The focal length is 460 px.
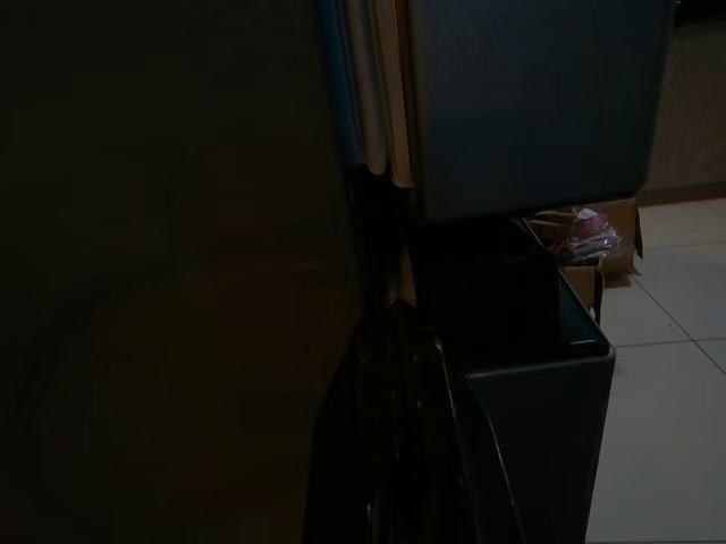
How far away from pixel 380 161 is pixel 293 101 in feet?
0.068

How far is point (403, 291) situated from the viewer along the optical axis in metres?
0.103

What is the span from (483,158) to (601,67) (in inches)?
0.95

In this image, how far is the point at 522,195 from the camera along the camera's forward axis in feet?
0.278

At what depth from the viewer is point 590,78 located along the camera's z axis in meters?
0.078

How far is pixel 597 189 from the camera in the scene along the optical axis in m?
0.086

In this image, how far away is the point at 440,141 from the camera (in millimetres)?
82

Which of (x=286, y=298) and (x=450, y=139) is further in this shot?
(x=286, y=298)

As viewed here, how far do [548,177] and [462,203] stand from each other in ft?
0.053

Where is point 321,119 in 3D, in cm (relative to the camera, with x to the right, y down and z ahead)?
(-0.9, -3.0, 9.1)

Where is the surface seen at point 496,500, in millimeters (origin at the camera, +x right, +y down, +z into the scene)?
(18, 31, 63)

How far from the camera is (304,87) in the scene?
0.292ft

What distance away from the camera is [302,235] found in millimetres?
103

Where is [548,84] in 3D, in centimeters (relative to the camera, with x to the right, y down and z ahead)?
(3.1, -3.2, 7.8)

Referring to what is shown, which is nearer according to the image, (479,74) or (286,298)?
(479,74)

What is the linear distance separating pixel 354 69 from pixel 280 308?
0.182 feet

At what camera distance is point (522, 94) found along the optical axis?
7.9 cm

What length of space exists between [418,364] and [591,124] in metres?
0.052

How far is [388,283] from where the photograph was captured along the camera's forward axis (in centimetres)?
10.3

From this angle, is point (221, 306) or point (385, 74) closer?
point (385, 74)
